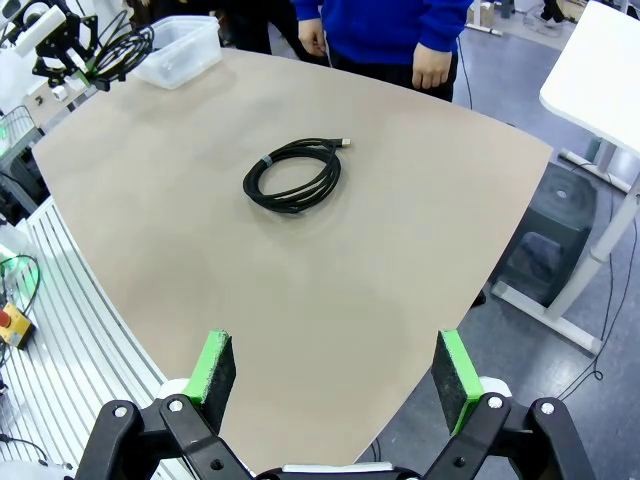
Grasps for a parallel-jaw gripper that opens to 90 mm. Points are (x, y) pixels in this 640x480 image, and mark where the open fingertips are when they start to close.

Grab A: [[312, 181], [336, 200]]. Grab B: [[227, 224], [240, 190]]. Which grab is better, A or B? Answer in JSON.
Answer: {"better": "A", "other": "slips"}

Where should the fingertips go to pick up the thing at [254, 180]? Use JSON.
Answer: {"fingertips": [[241, 177], [273, 174]]}

